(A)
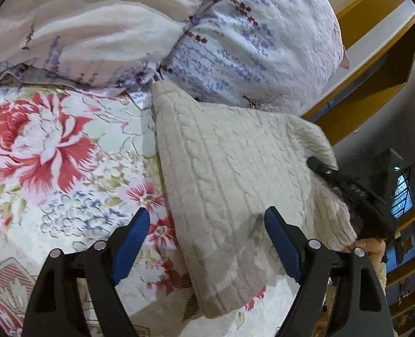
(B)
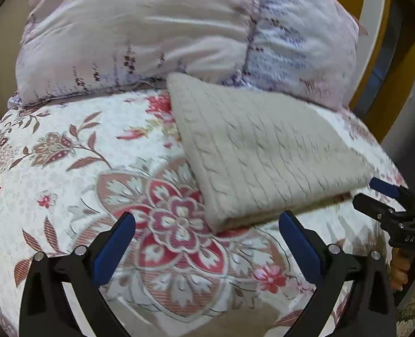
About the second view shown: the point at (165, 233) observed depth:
127 millimeters
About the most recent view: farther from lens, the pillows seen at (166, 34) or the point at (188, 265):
the pillows seen at (166, 34)
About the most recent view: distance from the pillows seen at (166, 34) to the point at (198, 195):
250 millimeters
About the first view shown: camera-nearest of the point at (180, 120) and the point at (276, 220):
the point at (276, 220)
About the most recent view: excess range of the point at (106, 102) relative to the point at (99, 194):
102 millimeters
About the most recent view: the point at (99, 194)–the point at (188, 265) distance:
101 millimeters
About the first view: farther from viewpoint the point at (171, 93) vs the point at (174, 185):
the point at (171, 93)
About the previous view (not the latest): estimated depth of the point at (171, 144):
146 millimeters
